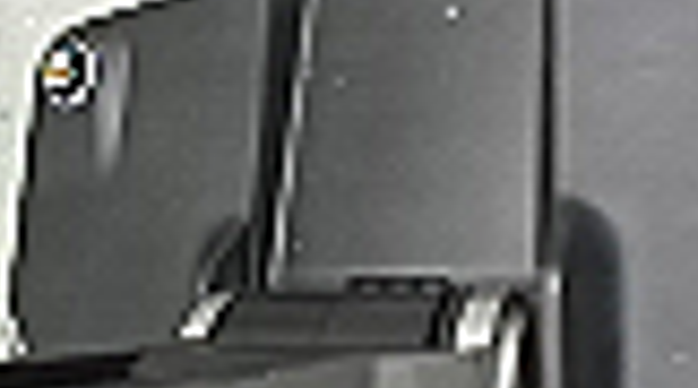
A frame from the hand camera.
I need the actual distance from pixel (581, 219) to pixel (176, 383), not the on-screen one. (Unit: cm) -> roughly 28.8 cm
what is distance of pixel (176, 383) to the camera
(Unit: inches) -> roughly 7.4 in
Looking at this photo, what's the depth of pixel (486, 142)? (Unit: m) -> roughly 0.496 m
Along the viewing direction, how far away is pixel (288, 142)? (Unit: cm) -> roughly 55.6 cm
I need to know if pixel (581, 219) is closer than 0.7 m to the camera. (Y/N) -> Y
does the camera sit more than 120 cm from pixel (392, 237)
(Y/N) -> N
